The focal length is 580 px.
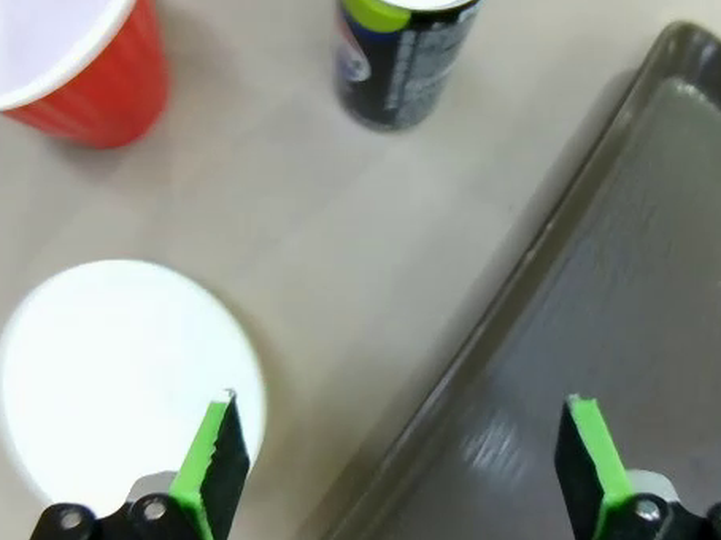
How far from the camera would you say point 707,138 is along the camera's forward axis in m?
0.27

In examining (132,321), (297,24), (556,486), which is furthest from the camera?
(297,24)

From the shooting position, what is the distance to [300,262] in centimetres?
26.4

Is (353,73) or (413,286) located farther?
(413,286)

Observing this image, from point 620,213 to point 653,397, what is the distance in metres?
0.09

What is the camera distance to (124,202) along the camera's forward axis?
0.27 metres

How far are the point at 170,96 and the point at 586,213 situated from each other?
215 mm

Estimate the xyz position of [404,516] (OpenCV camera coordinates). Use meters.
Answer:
(0.019, 0.115, 0.252)

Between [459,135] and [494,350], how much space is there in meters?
0.10

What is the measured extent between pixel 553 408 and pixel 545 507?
0.161ft

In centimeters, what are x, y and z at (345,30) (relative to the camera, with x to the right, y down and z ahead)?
(-0.6, -8.5, 19.3)

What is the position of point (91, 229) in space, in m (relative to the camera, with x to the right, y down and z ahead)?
(-0.133, -0.019, 0.264)

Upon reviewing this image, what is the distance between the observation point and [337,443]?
257 millimetres

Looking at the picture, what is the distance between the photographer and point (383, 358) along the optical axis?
261 millimetres

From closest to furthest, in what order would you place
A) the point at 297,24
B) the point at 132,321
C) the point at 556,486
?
the point at 132,321 < the point at 556,486 < the point at 297,24

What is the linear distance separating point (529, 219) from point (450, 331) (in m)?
0.07

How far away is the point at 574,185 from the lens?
0.24 m

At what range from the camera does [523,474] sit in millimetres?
253

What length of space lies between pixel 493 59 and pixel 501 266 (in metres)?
0.11

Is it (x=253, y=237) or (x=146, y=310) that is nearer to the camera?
(x=146, y=310)

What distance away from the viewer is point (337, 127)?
27.1cm

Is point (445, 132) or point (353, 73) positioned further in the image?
point (445, 132)

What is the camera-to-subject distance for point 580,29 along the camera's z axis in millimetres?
279
